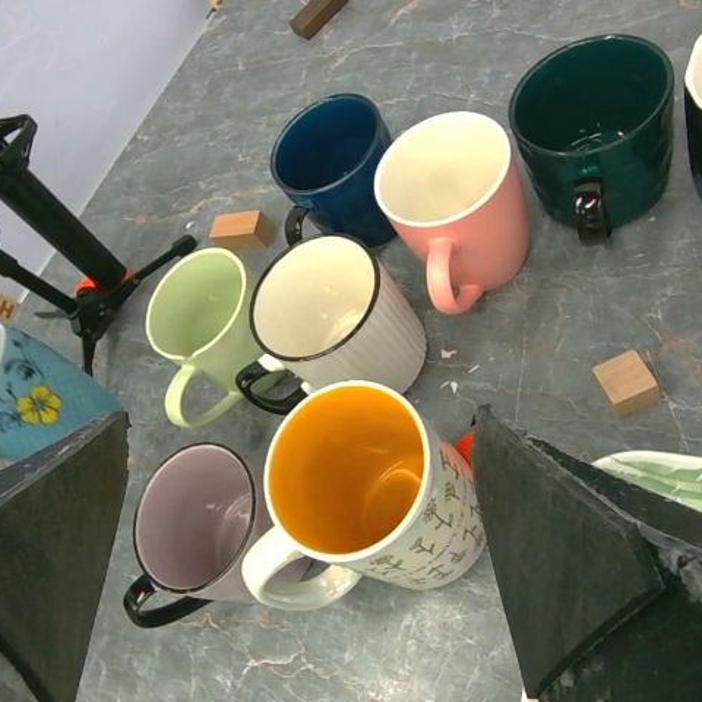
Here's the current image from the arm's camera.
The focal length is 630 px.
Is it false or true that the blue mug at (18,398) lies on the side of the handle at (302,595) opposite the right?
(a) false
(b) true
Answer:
(b) true
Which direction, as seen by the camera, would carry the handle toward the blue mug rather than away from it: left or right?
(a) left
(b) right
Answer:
(a) left
